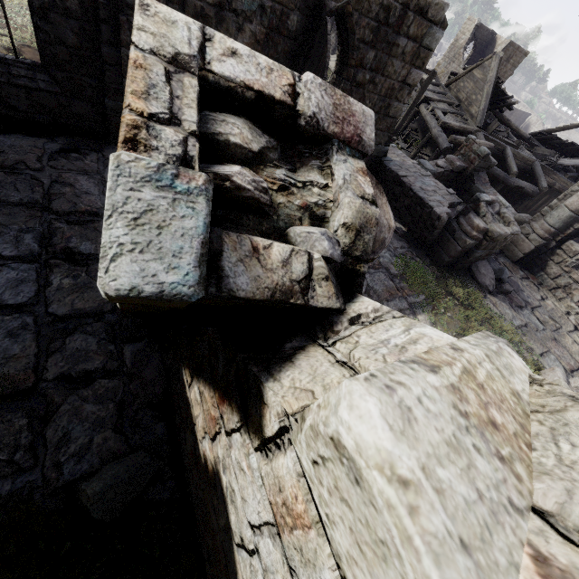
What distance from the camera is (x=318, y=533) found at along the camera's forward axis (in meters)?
0.96

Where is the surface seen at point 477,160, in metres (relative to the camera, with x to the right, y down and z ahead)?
(8.49, -5.83, 13.09)

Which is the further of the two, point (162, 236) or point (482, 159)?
point (482, 159)

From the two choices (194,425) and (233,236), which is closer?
(233,236)

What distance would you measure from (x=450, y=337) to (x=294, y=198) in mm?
991

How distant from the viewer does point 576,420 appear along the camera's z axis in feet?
2.78

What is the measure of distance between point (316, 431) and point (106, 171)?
7590 millimetres

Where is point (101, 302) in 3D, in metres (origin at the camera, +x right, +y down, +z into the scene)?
(-3.05, 0.21, 4.71)

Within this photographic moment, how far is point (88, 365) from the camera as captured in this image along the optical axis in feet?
13.5

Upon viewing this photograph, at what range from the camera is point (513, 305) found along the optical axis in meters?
9.83

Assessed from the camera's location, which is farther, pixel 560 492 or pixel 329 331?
pixel 329 331

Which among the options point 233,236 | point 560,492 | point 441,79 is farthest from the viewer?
point 441,79

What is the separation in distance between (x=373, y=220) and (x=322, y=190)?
34cm

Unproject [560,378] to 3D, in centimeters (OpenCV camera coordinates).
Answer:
(700, 230, 748)

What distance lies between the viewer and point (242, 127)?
4.72 ft

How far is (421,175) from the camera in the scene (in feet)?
33.9

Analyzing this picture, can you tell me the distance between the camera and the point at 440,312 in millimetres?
7910

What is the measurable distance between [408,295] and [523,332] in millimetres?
4259

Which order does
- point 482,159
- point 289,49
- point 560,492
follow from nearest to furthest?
point 560,492 < point 289,49 < point 482,159

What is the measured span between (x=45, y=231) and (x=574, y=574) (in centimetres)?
681

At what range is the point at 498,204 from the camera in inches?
359

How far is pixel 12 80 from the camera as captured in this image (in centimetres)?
567

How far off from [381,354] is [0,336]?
16.9 ft
